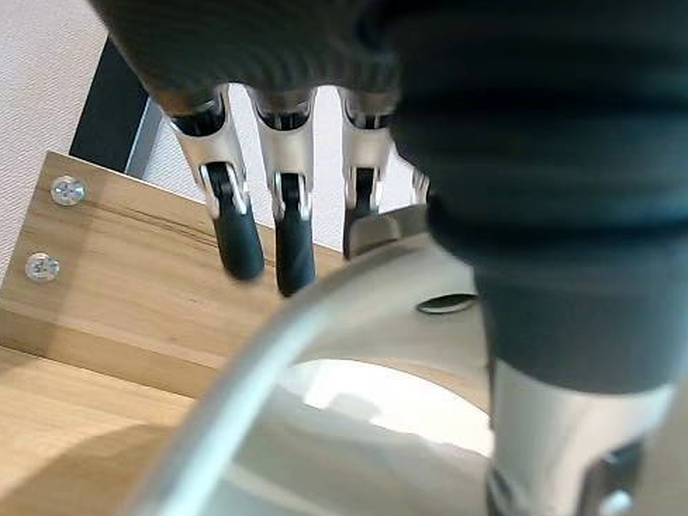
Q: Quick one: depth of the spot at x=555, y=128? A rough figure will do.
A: 5 centimetres
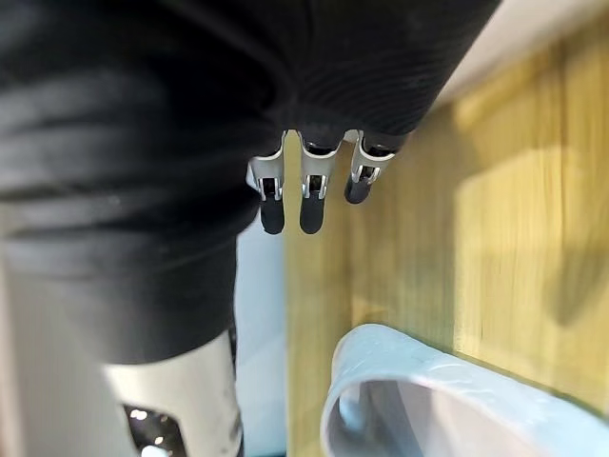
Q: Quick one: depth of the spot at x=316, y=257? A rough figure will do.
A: 31 centimetres
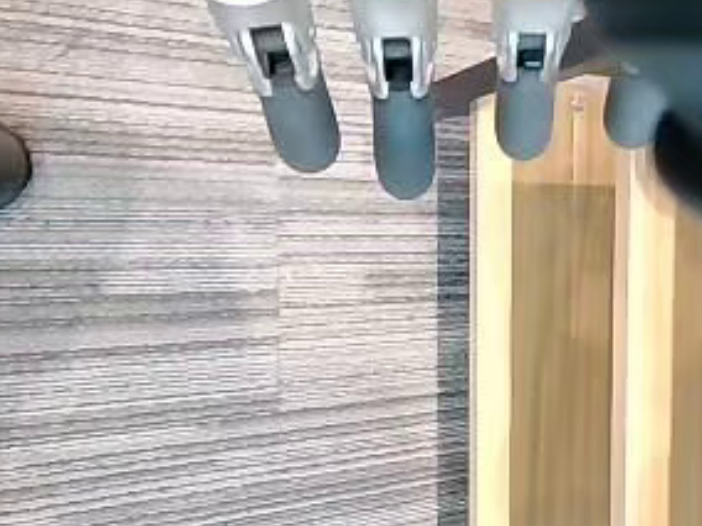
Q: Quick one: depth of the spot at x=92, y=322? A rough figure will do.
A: 55 centimetres
